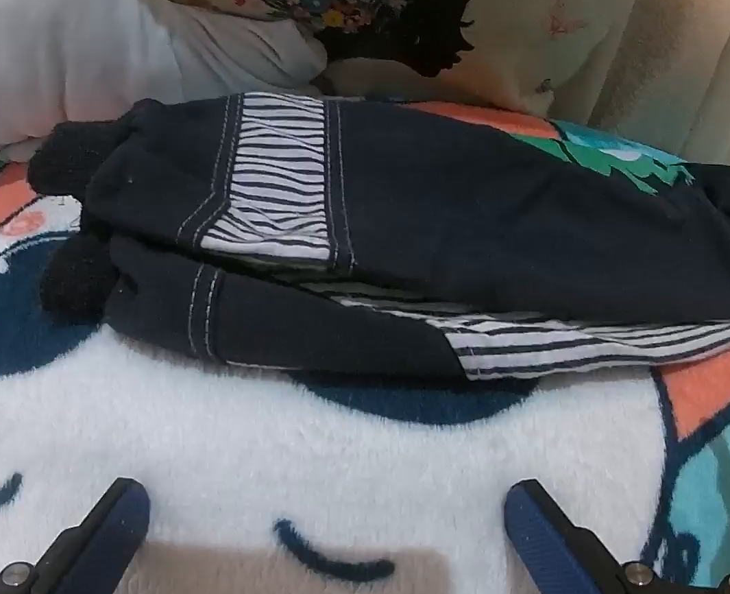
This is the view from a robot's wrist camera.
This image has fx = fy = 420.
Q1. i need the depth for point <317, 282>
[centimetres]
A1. 13.9 centimetres

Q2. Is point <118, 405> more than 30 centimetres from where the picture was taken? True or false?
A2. false

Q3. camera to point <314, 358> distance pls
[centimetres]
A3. 11.8 centimetres

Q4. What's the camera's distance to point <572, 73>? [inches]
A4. 11.3 inches

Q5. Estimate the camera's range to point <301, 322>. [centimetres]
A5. 11.9 centimetres

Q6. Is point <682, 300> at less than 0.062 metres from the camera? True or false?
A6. false

